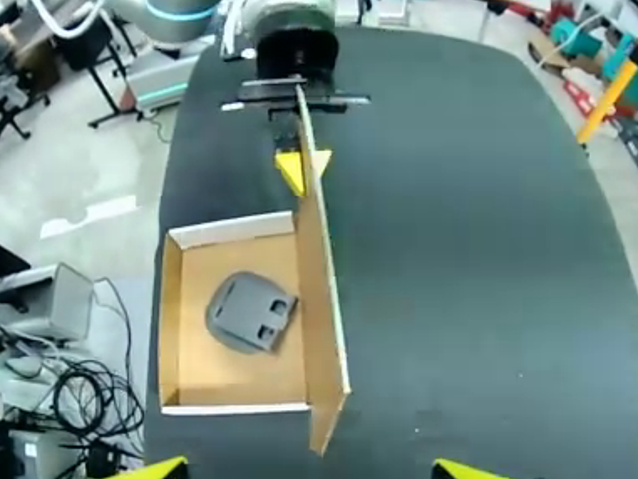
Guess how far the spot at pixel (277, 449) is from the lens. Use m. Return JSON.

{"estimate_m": 0.296}

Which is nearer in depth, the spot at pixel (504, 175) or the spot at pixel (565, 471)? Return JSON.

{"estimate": "spot at pixel (565, 471)"}

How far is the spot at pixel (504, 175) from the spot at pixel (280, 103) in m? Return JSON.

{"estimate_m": 0.344}

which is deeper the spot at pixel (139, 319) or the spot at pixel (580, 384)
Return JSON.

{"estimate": "spot at pixel (139, 319)"}

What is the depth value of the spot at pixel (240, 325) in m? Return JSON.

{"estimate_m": 0.337}

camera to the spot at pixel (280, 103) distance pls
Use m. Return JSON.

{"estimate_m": 0.310}

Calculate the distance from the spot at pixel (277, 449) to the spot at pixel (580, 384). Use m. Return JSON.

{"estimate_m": 0.376}

